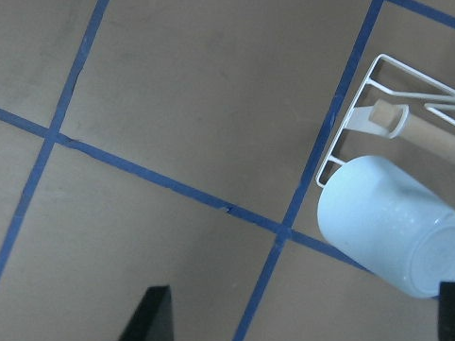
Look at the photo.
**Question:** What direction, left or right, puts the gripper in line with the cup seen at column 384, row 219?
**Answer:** right

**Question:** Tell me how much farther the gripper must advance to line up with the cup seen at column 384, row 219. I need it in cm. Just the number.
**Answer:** 11.4

